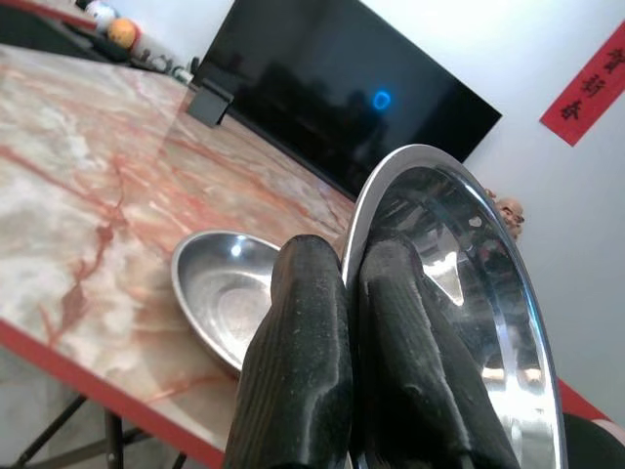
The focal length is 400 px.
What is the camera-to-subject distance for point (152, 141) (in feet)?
1.915

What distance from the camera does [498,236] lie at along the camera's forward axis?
0.184m

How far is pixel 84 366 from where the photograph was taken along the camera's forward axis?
0.769ft

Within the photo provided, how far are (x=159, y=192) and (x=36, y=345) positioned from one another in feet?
0.852

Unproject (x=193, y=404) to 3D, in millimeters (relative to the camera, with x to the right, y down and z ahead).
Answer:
(-80, 111, 258)

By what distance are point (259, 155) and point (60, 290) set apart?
0.652 meters

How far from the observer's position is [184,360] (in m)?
0.282

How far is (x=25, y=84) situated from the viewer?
487 mm

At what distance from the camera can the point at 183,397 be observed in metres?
0.257

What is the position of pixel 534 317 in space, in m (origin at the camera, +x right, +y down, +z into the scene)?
(0.100, 0.039, 0.184)

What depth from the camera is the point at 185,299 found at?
299 mm

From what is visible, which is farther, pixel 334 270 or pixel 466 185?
pixel 466 185

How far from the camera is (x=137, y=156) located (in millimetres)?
508

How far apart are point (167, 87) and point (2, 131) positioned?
582mm

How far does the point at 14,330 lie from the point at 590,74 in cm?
187.3

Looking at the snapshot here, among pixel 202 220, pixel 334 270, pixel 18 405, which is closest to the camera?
pixel 334 270

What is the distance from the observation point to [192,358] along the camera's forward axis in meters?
0.289

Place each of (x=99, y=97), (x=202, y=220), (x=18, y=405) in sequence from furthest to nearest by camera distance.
1. (x=18, y=405)
2. (x=99, y=97)
3. (x=202, y=220)

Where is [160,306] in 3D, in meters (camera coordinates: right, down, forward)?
(-0.123, 0.058, 0.312)

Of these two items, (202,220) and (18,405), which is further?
(18,405)

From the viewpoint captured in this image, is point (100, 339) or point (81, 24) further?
point (81, 24)

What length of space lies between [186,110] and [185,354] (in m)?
0.670

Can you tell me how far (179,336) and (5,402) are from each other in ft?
2.886
